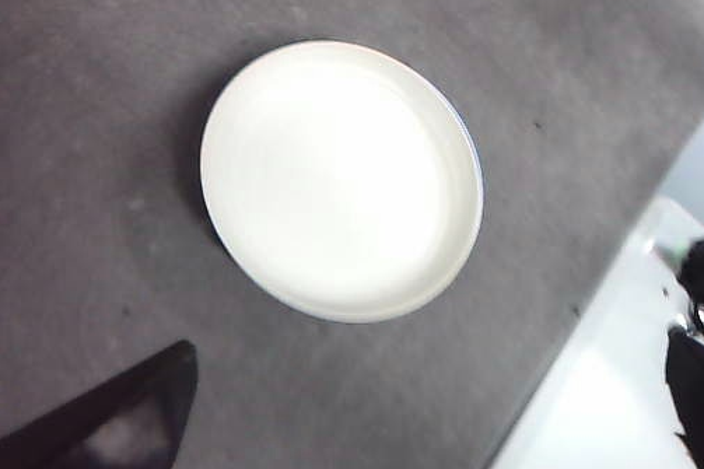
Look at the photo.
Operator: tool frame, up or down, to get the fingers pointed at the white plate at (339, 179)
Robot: Down.
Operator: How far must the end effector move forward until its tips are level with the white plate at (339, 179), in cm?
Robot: Approx. 33.8 cm.
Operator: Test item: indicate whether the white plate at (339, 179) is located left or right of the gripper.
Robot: Left.
